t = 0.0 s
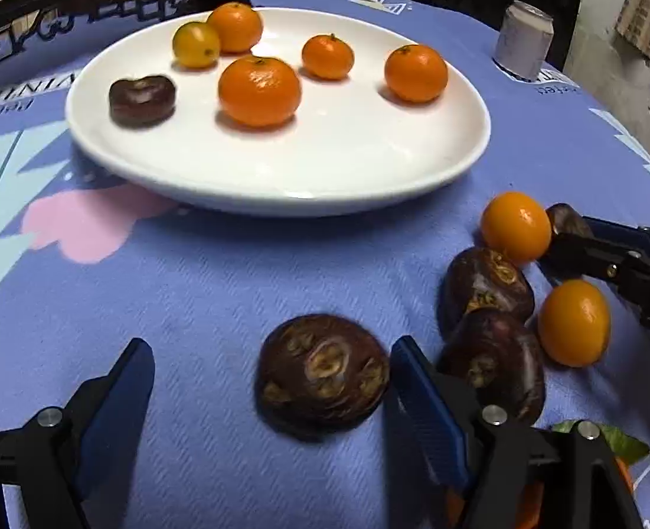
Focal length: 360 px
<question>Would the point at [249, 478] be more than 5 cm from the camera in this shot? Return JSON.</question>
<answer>{"result": true}</answer>
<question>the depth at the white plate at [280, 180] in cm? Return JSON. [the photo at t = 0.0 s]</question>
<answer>{"result_cm": 16.8}</answer>
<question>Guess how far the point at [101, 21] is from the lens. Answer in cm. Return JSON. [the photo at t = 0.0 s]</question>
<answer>{"result_cm": 23.2}</answer>
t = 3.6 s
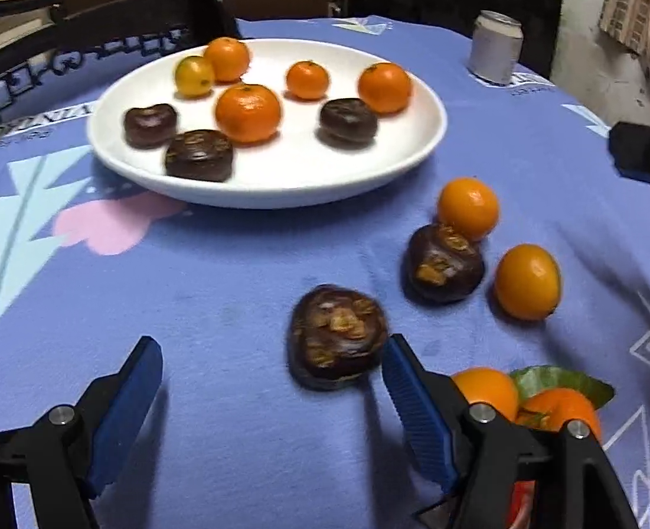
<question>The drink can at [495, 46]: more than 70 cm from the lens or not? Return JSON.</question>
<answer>{"result": false}</answer>
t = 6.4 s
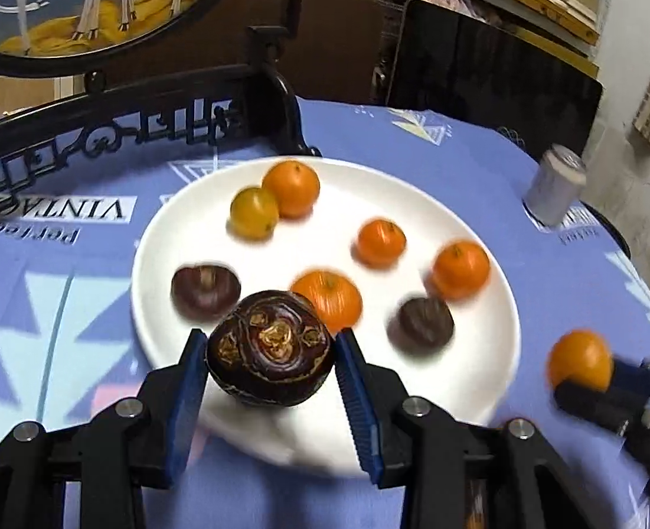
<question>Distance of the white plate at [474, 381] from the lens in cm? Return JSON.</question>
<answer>{"result_cm": 20.4}</answer>
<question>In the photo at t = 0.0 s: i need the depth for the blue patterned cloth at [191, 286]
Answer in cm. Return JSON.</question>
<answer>{"result_cm": 13.4}</answer>
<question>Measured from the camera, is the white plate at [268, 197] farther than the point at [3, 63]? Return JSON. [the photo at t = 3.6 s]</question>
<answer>{"result": false}</answer>
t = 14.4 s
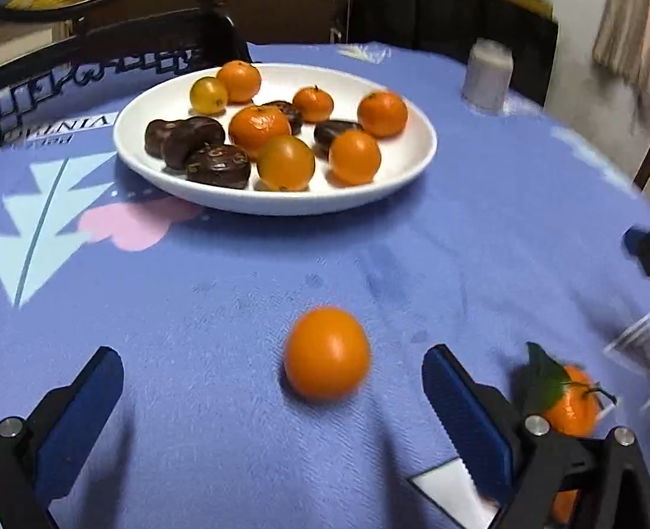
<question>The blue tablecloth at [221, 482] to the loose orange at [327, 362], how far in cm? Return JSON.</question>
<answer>{"result_cm": 6.4}</answer>
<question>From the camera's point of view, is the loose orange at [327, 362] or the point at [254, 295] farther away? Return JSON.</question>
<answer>{"result": "point at [254, 295]"}</answer>
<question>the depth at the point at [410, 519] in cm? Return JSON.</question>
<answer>{"result_cm": 11.7}</answer>
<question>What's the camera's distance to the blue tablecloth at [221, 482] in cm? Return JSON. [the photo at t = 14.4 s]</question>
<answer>{"result_cm": 11.8}</answer>
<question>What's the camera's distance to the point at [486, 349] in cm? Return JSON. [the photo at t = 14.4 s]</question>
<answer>{"result_cm": 17.8}</answer>
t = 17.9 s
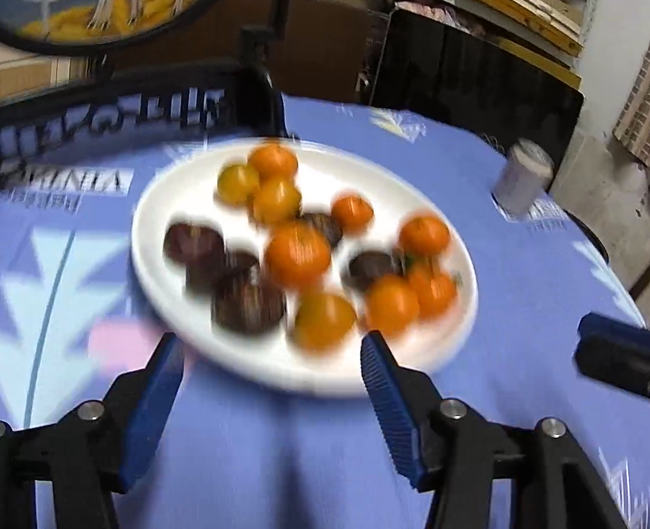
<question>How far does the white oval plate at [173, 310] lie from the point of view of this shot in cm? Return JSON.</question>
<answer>{"result_cm": 17.7}</answer>
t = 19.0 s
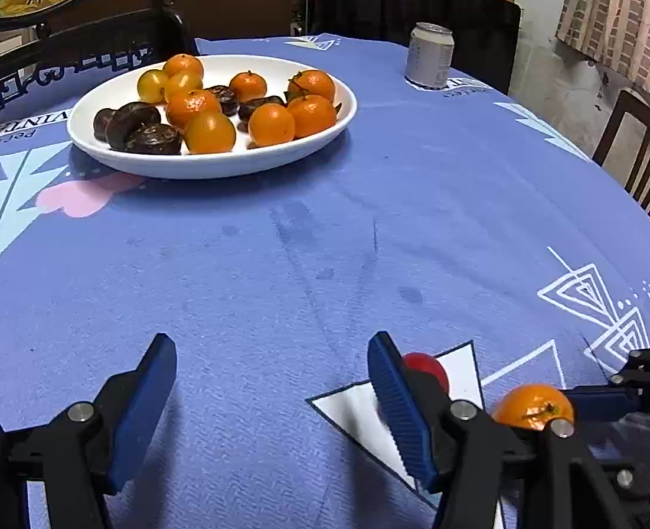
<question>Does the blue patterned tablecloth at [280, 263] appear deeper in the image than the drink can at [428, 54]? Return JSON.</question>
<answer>{"result": false}</answer>
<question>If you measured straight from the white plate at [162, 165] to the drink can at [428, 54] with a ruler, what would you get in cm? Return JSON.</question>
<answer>{"result_cm": 40.9}</answer>
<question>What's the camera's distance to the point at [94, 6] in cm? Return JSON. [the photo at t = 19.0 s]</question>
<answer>{"result_cm": 72.8}</answer>
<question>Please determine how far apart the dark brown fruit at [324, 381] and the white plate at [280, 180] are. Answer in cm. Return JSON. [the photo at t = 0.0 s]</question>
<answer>{"result_cm": 10.1}</answer>
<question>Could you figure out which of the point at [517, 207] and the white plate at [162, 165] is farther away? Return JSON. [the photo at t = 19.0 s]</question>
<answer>{"result": "point at [517, 207]"}</answer>
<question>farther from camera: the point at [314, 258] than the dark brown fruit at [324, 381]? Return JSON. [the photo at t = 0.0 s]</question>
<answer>{"result": true}</answer>
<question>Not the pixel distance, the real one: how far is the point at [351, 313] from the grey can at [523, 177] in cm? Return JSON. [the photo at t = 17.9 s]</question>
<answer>{"result_cm": 34.9}</answer>
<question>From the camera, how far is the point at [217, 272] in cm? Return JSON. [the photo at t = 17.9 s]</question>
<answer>{"result_cm": 20.2}</answer>
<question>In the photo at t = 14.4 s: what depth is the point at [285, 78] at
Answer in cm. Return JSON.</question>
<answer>{"result_cm": 35.0}</answer>
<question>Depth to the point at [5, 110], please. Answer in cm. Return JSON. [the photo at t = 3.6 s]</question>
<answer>{"result_cm": 22.6}</answer>
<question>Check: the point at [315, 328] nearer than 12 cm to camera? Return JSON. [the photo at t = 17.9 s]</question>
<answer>{"result": false}</answer>
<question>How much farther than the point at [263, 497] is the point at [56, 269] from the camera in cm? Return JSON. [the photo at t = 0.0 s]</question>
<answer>{"result_cm": 3.0}</answer>
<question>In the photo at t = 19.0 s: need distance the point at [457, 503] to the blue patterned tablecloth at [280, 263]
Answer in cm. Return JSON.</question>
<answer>{"result_cm": 16.1}</answer>
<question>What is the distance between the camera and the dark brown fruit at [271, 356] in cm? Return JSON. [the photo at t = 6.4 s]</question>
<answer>{"result_cm": 11.0}</answer>
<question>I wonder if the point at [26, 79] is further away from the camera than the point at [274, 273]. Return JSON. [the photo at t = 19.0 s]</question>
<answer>{"result": true}</answer>
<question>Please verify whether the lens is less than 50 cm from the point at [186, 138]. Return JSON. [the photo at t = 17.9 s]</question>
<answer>{"result": true}</answer>
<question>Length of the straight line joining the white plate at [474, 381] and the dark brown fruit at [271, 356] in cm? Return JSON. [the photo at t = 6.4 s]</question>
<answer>{"result_cm": 15.2}</answer>
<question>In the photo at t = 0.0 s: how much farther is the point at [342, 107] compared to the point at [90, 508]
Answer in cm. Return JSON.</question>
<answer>{"result_cm": 13.8}</answer>
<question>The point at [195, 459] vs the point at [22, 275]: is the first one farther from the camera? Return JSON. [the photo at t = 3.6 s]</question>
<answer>{"result": false}</answer>
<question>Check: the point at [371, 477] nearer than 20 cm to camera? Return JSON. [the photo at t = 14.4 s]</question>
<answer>{"result": true}</answer>
